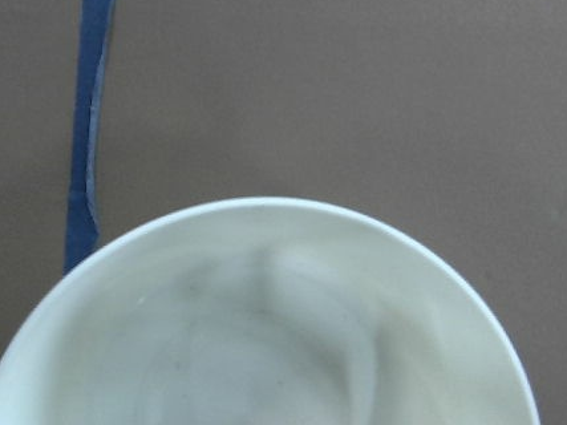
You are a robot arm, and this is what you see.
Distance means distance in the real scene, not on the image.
point-to-point distance the point at x=8, y=96–the point at x=100, y=77:
2.8 cm
the point at x=100, y=77 depth value:
17.8 cm
range to the point at x=44, y=210:
17.5 cm
the point at x=430, y=106 range from camera:
19.0 cm
the point at x=190, y=60 observed depth:
18.2 cm
